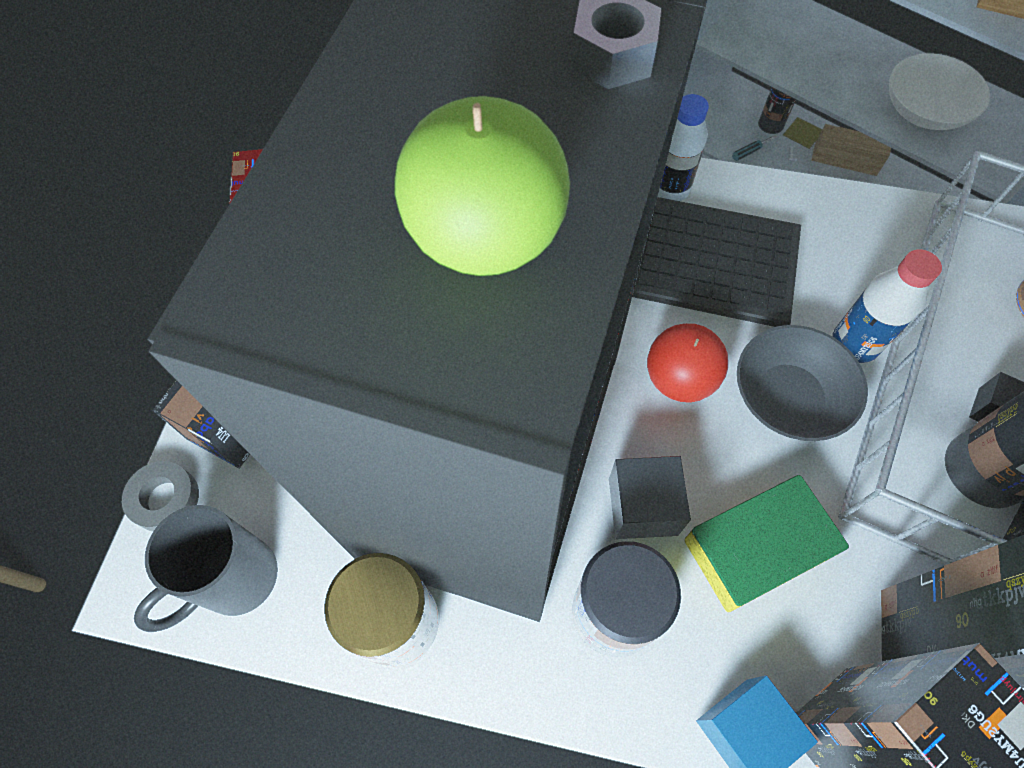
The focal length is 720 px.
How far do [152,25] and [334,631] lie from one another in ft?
7.726

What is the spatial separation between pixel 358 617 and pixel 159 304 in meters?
1.528

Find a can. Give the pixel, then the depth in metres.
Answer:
[625,599], 0.527 metres

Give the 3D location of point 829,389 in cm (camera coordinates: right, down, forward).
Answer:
(31.1, 0.5, 71.0)

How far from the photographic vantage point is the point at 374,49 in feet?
1.181

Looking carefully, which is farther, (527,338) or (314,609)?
(314,609)

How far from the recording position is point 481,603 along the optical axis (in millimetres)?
634

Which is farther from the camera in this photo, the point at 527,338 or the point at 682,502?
the point at 682,502

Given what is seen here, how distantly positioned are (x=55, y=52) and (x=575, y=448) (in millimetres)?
2458

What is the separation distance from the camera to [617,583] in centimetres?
53.2

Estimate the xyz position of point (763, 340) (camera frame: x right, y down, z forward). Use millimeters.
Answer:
(247, -43, 712)

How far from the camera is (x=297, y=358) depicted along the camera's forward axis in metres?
0.286

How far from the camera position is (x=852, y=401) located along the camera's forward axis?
688 millimetres

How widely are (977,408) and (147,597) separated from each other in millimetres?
750

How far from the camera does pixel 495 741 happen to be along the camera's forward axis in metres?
1.368

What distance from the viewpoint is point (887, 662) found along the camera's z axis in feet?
1.749

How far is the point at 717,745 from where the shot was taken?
570 mm

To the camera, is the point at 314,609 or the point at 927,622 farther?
the point at 314,609
